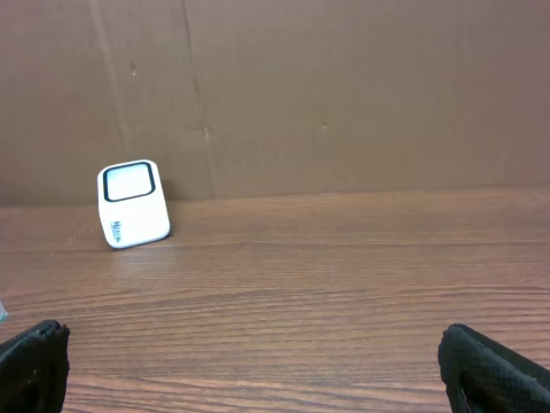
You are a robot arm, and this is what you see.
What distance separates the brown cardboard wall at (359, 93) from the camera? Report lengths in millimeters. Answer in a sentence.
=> The brown cardboard wall at (359, 93) is at a depth of 556 mm.
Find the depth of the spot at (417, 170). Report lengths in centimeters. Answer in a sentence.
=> The z-distance from the camera to the spot at (417, 170) is 59.9 cm.
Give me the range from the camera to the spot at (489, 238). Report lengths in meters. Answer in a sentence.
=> The spot at (489, 238) has a depth from the camera of 0.467 m.
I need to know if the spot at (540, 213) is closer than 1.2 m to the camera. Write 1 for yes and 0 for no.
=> 1
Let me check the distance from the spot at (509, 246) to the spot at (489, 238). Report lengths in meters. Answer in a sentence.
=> The actual distance between the spot at (509, 246) and the spot at (489, 238) is close to 0.024 m.
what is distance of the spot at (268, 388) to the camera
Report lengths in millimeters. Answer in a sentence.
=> The camera is separated from the spot at (268, 388) by 297 mm.
